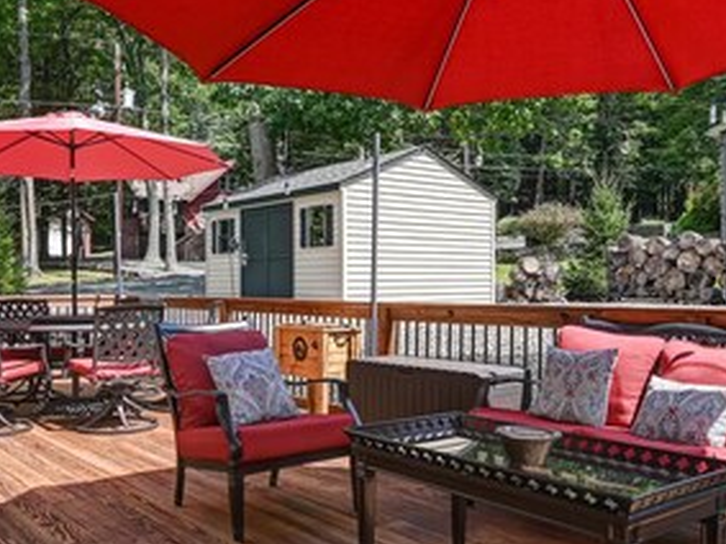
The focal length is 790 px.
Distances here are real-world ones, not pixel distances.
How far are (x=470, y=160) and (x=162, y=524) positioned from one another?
27.7 m

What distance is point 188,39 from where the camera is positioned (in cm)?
331

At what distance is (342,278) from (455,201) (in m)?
3.10

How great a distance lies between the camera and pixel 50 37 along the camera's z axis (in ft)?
77.3

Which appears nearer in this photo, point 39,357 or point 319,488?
point 319,488

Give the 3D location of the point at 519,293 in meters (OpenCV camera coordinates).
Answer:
(3.43, 0.49, 17.44)

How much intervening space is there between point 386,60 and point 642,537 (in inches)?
94.4

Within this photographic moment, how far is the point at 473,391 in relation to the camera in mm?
4281

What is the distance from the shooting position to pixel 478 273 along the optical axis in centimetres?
1618

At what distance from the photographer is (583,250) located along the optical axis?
1704 centimetres

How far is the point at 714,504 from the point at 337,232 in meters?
12.0

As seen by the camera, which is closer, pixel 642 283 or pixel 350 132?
pixel 642 283

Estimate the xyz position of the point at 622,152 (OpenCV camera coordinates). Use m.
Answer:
(10.09, -4.65, 31.12)

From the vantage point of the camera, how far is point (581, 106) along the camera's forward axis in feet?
92.8

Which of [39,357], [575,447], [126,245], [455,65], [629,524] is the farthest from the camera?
[126,245]

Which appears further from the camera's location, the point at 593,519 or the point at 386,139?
the point at 386,139

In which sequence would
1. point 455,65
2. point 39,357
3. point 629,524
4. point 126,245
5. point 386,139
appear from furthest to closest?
point 126,245, point 386,139, point 39,357, point 455,65, point 629,524

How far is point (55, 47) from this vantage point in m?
24.1

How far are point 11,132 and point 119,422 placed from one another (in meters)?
2.39

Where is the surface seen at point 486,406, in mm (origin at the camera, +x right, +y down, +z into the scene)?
(655, 722, 4227)

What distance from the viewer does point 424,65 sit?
3.80m

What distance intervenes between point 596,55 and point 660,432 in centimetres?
174

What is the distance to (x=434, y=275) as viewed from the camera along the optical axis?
15358 mm
